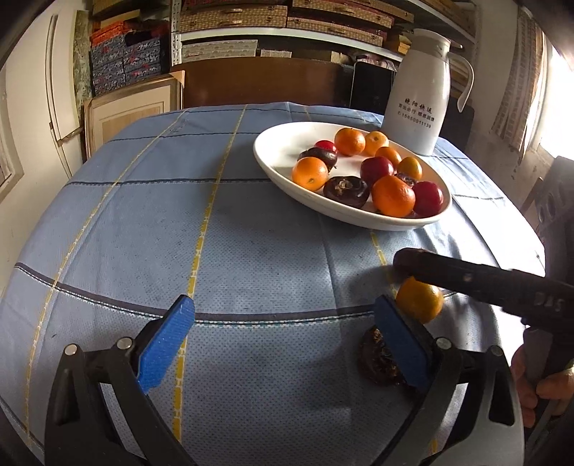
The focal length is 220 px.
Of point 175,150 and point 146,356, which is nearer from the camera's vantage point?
point 146,356

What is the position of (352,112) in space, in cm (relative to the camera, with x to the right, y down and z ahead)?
(20.0, -36.2, 54.9)

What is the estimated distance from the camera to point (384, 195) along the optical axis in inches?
7.33

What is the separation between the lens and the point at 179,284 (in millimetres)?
149

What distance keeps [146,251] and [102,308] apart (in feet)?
0.215

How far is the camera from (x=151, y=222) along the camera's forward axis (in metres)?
0.190

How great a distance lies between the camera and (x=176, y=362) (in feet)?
0.357

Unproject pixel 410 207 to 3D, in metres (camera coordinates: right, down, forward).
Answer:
(0.120, -0.027, 0.183)

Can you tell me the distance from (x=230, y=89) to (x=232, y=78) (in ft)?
0.197

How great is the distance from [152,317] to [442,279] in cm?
19.0

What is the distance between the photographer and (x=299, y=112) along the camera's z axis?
1.591 ft

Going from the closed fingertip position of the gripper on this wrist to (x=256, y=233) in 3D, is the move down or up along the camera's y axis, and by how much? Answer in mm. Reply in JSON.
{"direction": "up", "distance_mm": 37}

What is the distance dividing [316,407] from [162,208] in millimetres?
222

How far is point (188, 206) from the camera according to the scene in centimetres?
21.1

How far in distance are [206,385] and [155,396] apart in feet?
0.117

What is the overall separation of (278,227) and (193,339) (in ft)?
0.392

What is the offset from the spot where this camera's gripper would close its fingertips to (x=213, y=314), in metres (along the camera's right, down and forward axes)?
(-0.047, 0.018, 0.006)

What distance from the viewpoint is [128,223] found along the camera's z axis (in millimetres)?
186

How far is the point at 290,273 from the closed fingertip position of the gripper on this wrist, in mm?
35

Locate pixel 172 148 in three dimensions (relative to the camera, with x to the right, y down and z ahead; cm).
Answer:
(-18.0, -14.1, 30.5)

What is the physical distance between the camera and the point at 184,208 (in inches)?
8.16

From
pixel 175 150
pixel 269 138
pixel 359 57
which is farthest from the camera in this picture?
pixel 359 57

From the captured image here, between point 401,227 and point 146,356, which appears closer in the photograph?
point 146,356

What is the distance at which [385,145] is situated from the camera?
30.0 cm

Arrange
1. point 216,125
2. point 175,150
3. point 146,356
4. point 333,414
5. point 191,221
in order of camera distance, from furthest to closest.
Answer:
point 216,125
point 175,150
point 191,221
point 333,414
point 146,356

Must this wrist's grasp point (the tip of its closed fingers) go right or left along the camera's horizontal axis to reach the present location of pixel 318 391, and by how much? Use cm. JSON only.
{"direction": "right", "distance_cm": 2.1}

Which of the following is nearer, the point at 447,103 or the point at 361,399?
the point at 361,399
